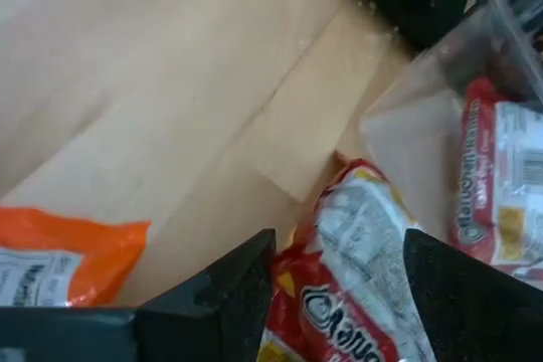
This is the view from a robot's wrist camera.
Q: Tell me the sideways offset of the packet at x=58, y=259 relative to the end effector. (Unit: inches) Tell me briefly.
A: Best guess: 3.2 in to the left.
